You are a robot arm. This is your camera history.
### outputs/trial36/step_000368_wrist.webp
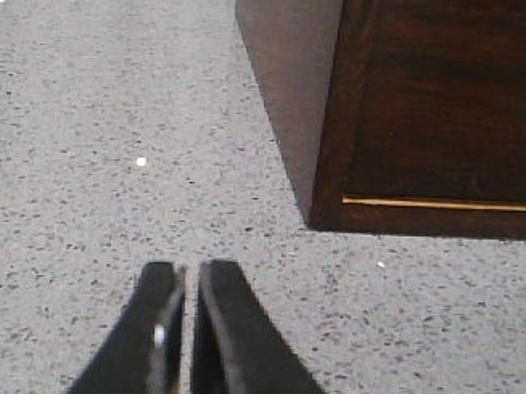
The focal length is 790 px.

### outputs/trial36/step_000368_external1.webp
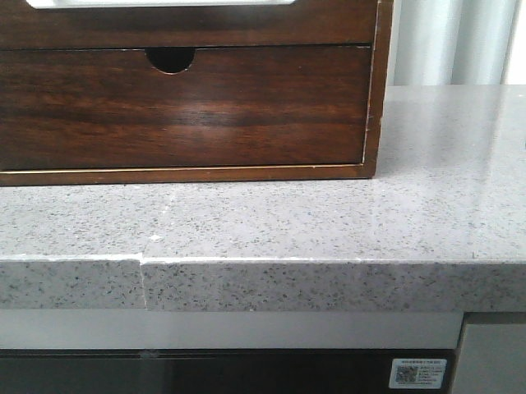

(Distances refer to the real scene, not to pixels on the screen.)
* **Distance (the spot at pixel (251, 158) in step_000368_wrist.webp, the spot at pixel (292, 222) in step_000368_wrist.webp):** 50 mm
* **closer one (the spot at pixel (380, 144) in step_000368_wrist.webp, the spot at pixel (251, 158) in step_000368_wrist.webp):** the spot at pixel (380, 144) in step_000368_wrist.webp
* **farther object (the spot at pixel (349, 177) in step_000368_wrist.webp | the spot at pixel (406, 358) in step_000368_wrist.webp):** the spot at pixel (349, 177) in step_000368_wrist.webp
